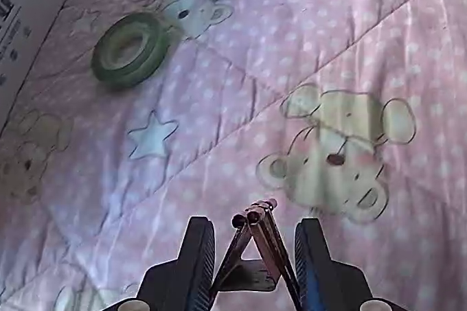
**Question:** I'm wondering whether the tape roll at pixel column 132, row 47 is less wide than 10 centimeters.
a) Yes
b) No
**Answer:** a)

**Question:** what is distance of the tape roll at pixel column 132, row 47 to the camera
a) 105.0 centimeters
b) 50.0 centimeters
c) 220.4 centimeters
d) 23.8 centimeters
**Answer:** d)

